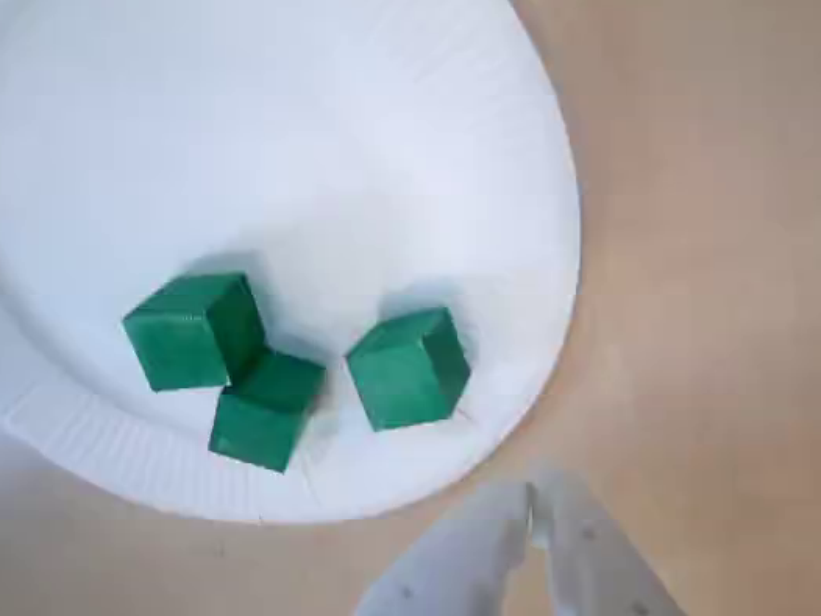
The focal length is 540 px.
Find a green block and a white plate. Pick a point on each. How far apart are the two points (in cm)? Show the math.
Green block: at (409, 368), depth ≈ 13.5 cm
White plate: at (267, 74), depth ≈ 13.5 cm
Difference in the image plane ≈ 8.2 cm
Depth difference = 13.5 - 13.5 = 0.0 cm
Straight-line distance = √(difference in the image plane² + depth difference²) = √(8.2² + 0.0²) = 8.2 cm
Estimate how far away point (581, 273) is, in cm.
14.2
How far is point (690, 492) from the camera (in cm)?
15.8
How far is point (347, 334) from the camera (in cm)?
16.0
